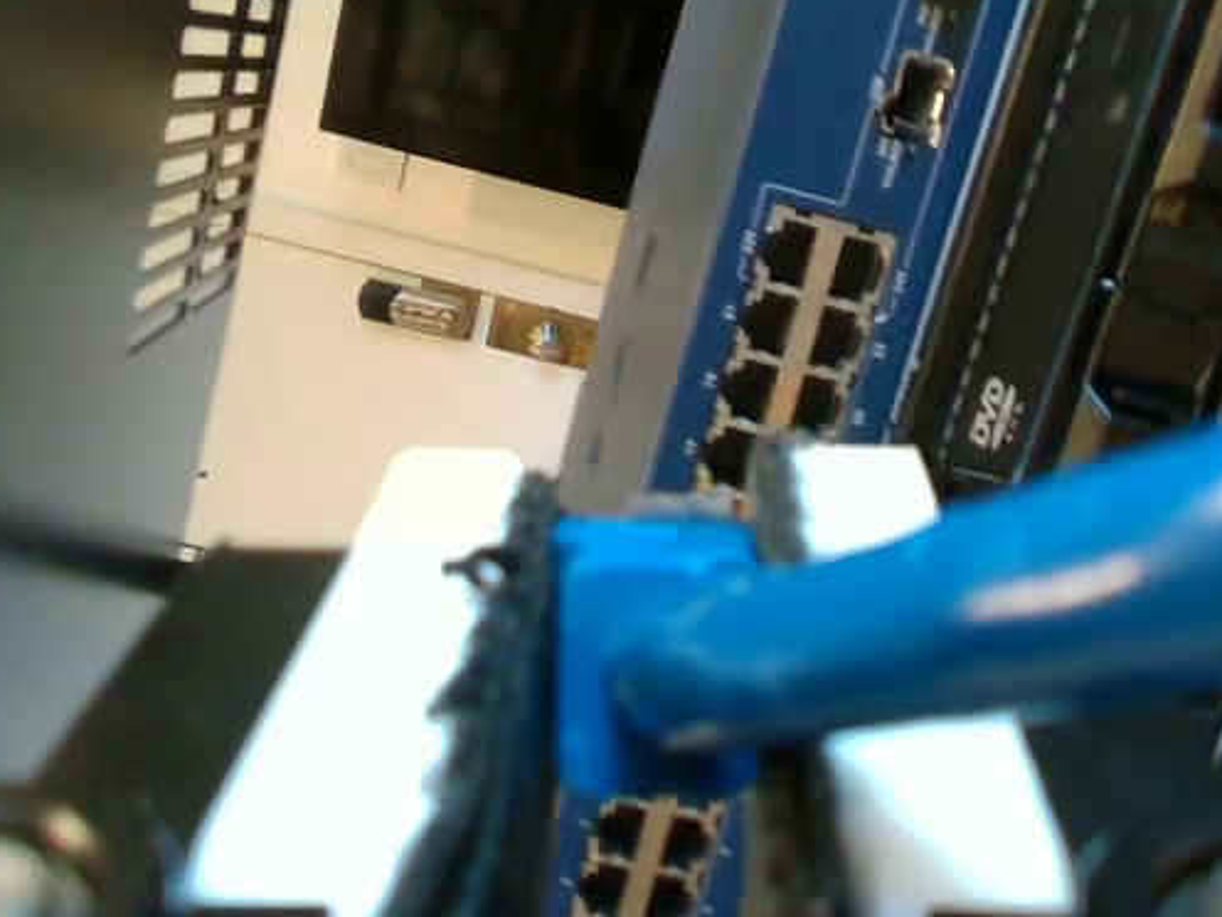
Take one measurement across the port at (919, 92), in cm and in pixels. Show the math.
Real size ≈ 1.6 cm
Endpoints: (906, 139), (930, 54)
Apparent size = √((930 − 906)² + (139 − 54)²) = 88 px
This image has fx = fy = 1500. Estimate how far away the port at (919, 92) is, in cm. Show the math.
Distance from the camera = focal length × real size ÷ apparent size = 1500 × 1.6 ÷ 88 = 27.3 cm
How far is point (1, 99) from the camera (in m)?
0.301
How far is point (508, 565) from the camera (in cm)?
8.9
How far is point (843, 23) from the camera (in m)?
0.280
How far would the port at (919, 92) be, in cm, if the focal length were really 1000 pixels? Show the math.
Distance from the camera = focal length × real size ÷ apparent size = 1000 × 1.6 ÷ 88 = 18.2 cm
